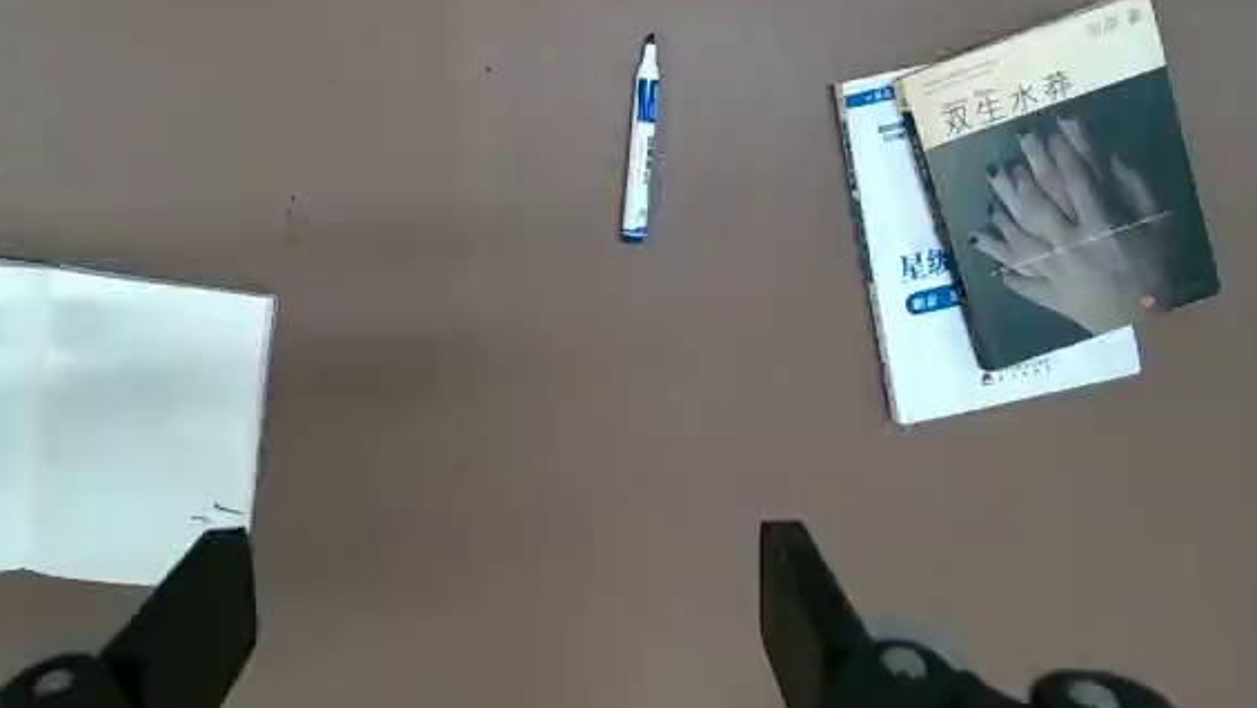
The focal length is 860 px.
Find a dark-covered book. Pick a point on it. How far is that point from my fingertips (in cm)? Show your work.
Where the fingertips would meet: pixel (513, 528), depth ≈ 15.6 cm
Dark-covered book: pixel (1044, 128), depth ≈ 55.8 cm
Forward = object depth - fingertip depth = 55.8 - 15.6 = 40.2 cm
Right of the fingertips ≈ 32.4 cm
Down from the fingertips ≈ -11.9 cm
Distance = √(forward² + right² + down²) = √(40.2² + 32.4² + (-11.9)²) = 53.0 cm
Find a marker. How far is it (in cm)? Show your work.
Position in the image: (644, 83)
Edges: (633, 242), (652, 33)
Size in pixels = √((652 - 633)² + (242 - 33)²) = 210 px
Physical size ≈ 13.8 cm
Depth = focal length × physical size / size in pixels = 860 × 13.8 / 210 = 56.5 cm
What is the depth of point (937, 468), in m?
0.605
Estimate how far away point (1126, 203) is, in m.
0.565
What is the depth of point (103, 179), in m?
0.568
